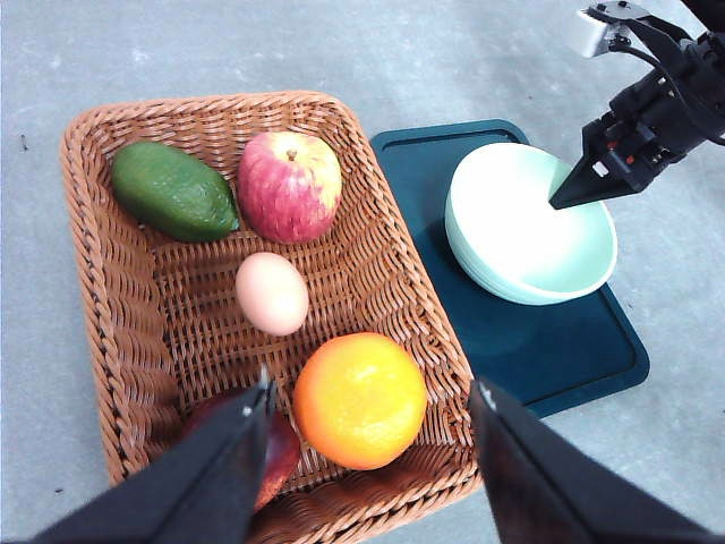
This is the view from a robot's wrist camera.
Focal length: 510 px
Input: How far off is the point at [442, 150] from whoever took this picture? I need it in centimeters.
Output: around 47.9 cm
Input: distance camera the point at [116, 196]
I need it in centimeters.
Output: around 33.4 cm
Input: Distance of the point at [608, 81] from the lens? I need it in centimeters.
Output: around 59.2 cm
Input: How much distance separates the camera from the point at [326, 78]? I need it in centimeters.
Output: around 49.1 cm
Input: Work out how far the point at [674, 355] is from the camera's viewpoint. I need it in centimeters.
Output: around 43.3 cm
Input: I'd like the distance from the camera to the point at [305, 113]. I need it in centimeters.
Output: around 39.0 cm
